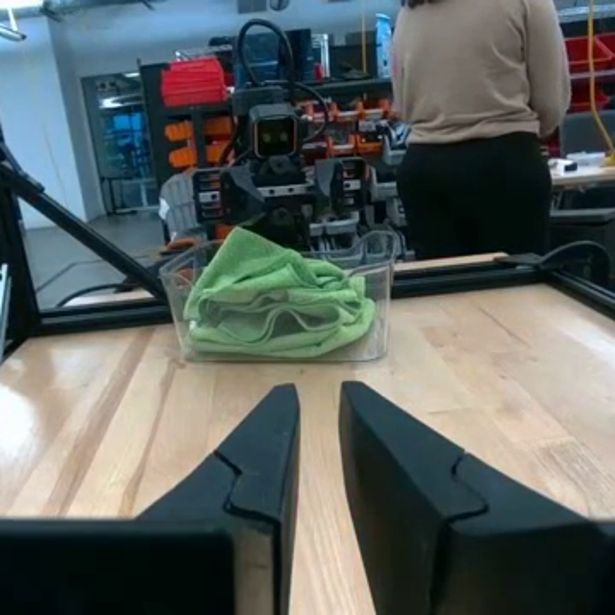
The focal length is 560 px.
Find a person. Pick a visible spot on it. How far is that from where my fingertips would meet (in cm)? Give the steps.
Where the fingertips would meet: at (317, 405), depth ≈ 10.9 cm
Person: at (475, 103), depth ≈ 145.8 cm
Forward = object depth - fingertip depth = 145.8 - 10.9 = 134.9 cm
Right of the fingertips ≈ 55.1 cm
Down from the fingertips ≈ -56.8 cm
Total distance = √(forward² + right² + down²) = √(134.9² + 55.1² + (-56.8)²) = 156.4 cm
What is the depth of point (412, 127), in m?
1.619
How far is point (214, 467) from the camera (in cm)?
7.0
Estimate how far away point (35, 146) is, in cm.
550.2
